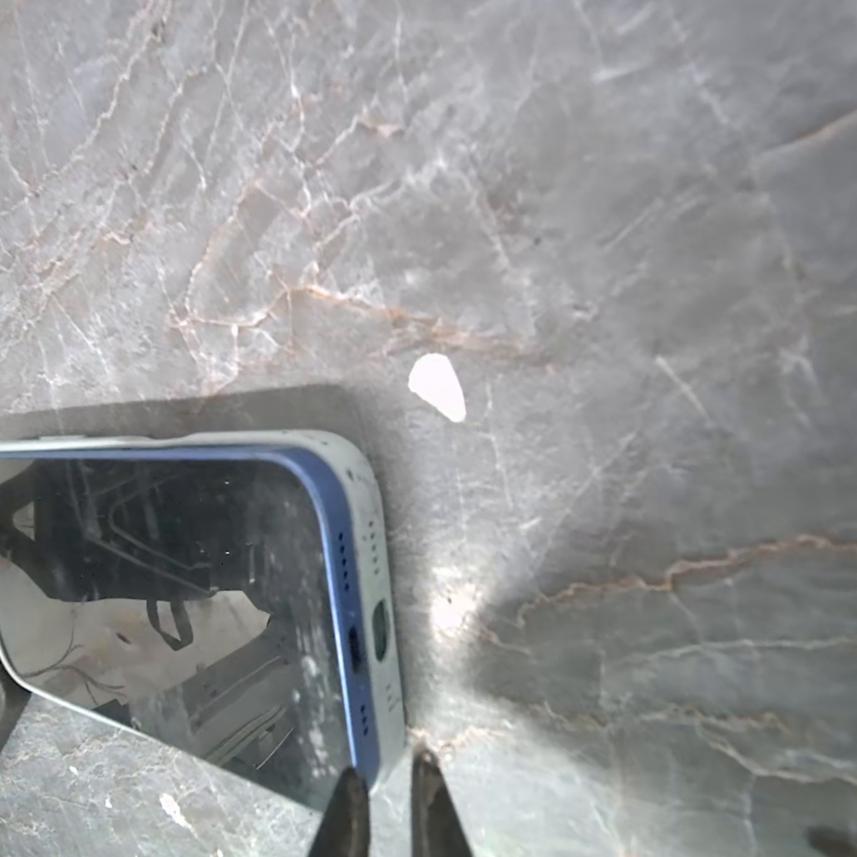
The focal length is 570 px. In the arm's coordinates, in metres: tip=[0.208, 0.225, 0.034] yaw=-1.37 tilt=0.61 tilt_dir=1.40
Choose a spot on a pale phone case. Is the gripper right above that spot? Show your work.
Pale phone case: at (387, 682)
Going straight down, the gripper lands at: (447, 715)
Gap right in the picture ~ -0.012 m
Gap up in the picture ~ 0.006 m
Picture right, in the arm's axes = (cos(yaw), sin(yaw)) = (cos(-1.37), sin(-1.37)) = (0.199, -0.980)
Picture up, in the arm's axes = (-sin(yaw), cos(yaw)) = (0.980, 0.199)
Move = gap right * picture right + gap up * picture up = -0.012 * (0.199, -0.980) + 0.006 * (0.980, 0.199) = (0.003, 0.013) m
New position = tip + move = (0.208, 0.225) + (0.003, 0.013) = (0.211, 0.238) m
Distance to move = sqrt(0.003**2 + 0.013**2) = 0.013 m
Lined up (within 0.02 m)? 0.013 < 0.02, so yes
